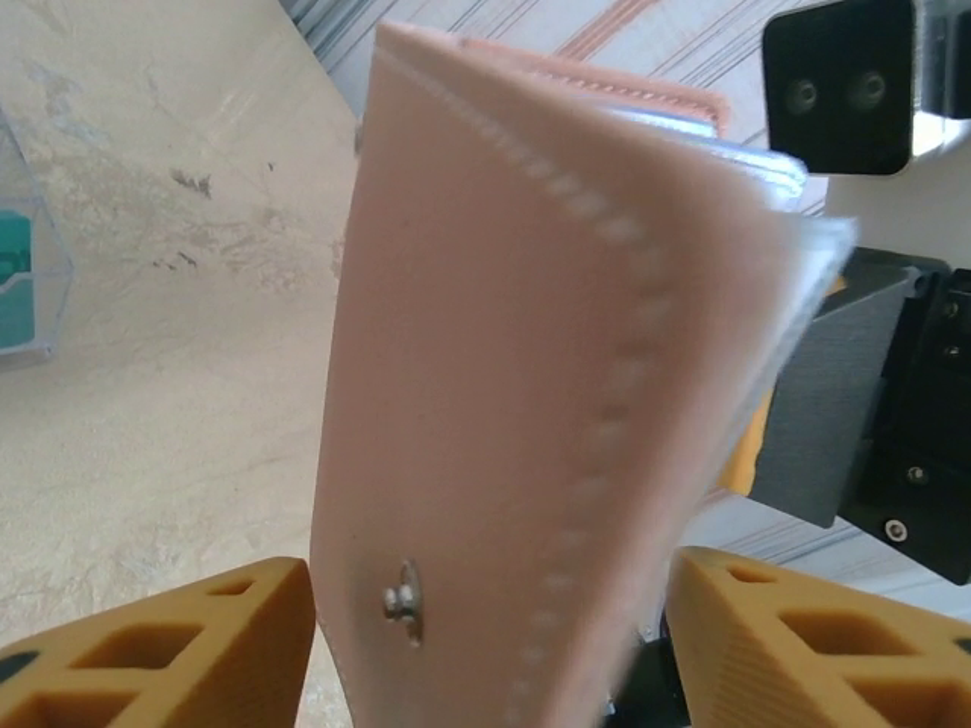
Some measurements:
In the end effector's frame, what displacement reaches the leather at (571, 299) (mm)? Positive means right and down and forward. (8, -52, -15)
